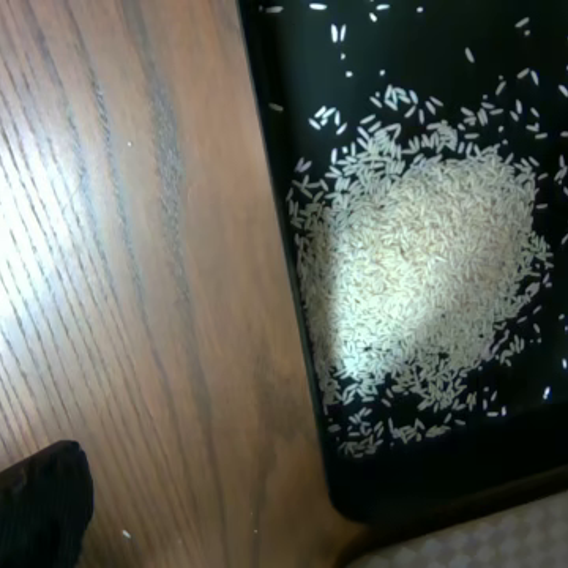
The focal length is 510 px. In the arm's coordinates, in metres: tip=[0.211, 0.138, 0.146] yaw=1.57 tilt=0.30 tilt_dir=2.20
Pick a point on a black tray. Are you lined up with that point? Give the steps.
Black tray: at (390, 483)
Where the gripper would land: (246, 265)
Gap right in the picture ≈ 0.073 m
Gap up in the picture ≈ -0.123 m
Picture right, in the arm's axes = (cos(yaw), sin(yaw)) = (cos(1.57), sin(1.57)) = (0.001, 1.000)
Picture up, in the arm's axes = (-sin(yaw), cos(yaw)) = (-1.000, 0.001)
Move = gap right · picture right + gap up · picture up = 0.073 · (0.001, 1.000) + (-0.123) · (-1.000, 0.001) = (0.123, 0.073) m
Target = tip + move = (0.211, 0.138) + (0.123, 0.073) = (0.334, 0.211) m
Distance to move = √(0.123² + 0.073²) = 0.143 m
Lined up (within 0.02 m)? 0.143 ≥ 0.02, so no
